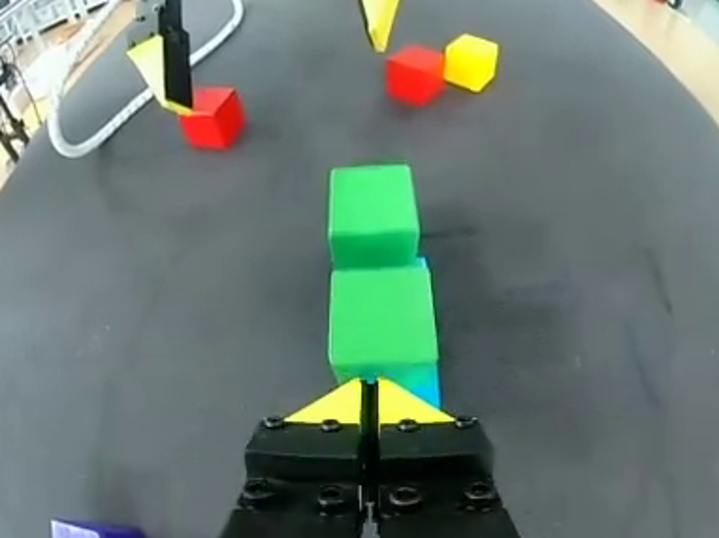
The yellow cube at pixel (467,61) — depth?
25.0 centimetres

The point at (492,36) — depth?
31.4 centimetres

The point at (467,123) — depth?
24.3 centimetres

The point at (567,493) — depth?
12.5 centimetres

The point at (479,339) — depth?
16.5 centimetres

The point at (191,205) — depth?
21.9 centimetres

